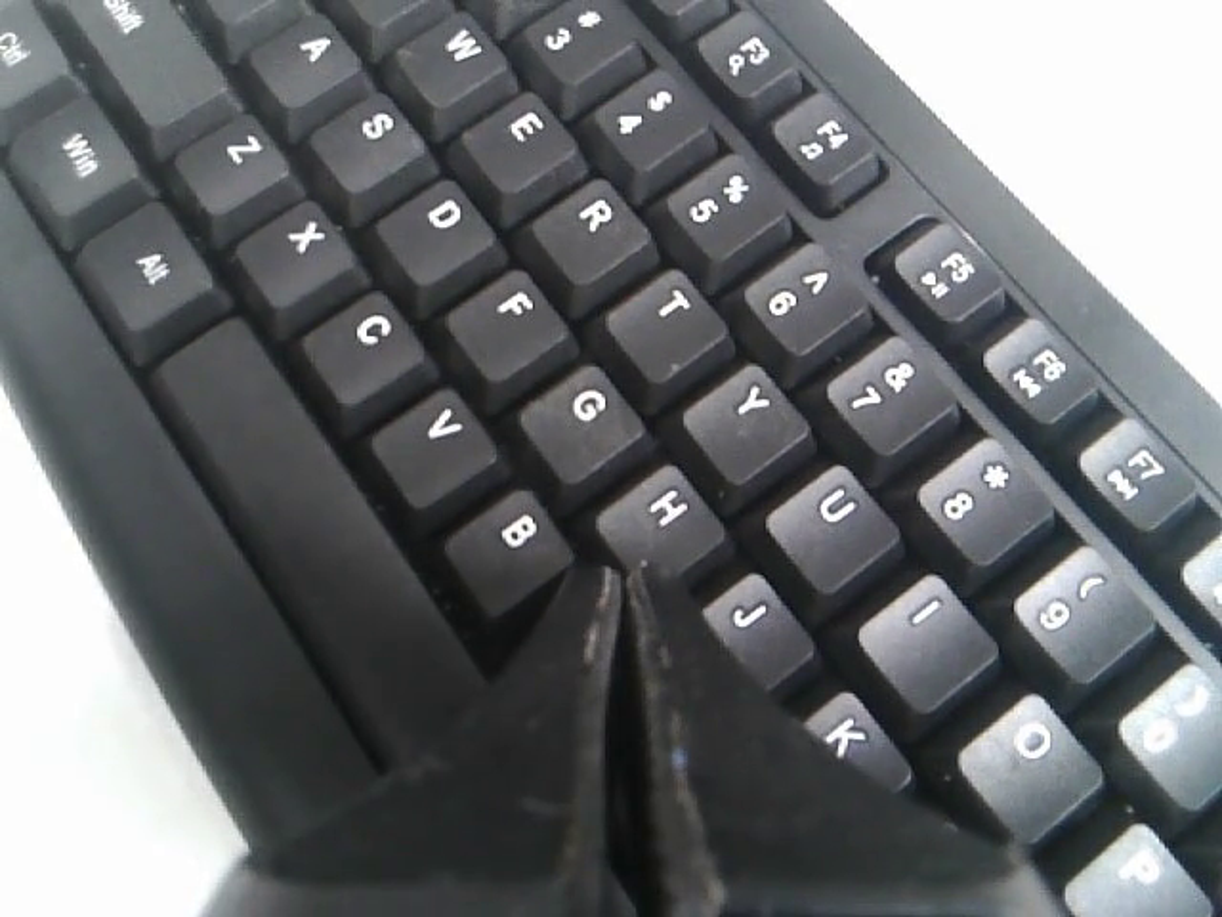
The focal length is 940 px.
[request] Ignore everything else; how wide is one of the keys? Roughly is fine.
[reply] 2 cm
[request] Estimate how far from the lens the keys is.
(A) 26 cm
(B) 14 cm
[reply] (B) 14 cm
